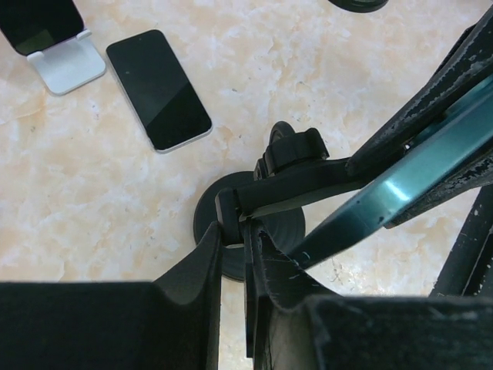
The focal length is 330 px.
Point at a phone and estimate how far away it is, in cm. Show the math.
Position in the image: (173, 117)
Edge pixels: (131, 103), (185, 75)
Size in the image = √((185 − 131)² + (103 − 75)²) = 61 px
Real size ≈ 6.9 cm
Distance from the camera = focal length × real size ÷ size in the image = 330 × 6.9 ÷ 61 = 37.3 cm
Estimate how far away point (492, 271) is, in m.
0.357
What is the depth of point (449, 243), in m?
0.366
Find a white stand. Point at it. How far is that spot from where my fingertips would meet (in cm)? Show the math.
Where the fingertips would meet: pixel (237, 228), depth ≈ 14.9 cm
White stand: pixel (69, 65), depth ≈ 36.9 cm
Ahead = object depth − fingertip depth = 36.9 − 14.9 = 22.0 cm
Right of the fingertips ≈ -18.7 cm
Down from the fingertips ≈ -15.3 cm
Straight-line distance = √(ahead² + right² + down²) = √(22.0² + (-18.7)² + (-15.3)²) = 32.7 cm
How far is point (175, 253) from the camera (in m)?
0.329
